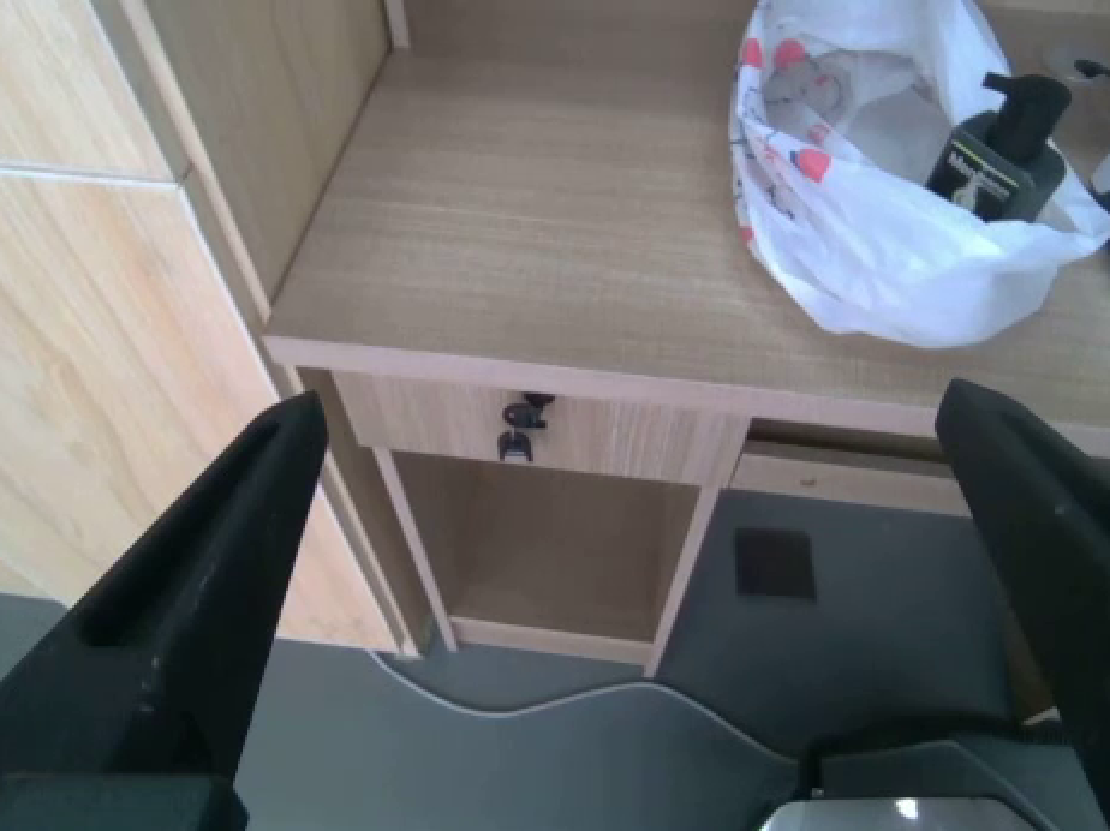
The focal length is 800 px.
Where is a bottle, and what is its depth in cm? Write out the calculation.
Location: (1000, 157)
Opposite edges: (966, 120), (1065, 175)
Span in pixels = sqrt((1065 - 966)^2 + (175 - 120)^2) = 113 px
True span ≈ 6.2 cm
Distance = focal length * true span / span in pixels = 800 * 6.2 / 113 = 43.9 cm
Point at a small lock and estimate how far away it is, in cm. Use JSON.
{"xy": [524, 431], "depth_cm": 55.7}
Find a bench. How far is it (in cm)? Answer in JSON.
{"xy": [505, 241], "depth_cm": 54.1}
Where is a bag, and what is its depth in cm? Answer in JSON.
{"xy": [870, 241], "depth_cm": 45.2}
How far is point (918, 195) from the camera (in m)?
0.44
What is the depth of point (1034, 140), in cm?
43.7
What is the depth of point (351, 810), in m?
1.00
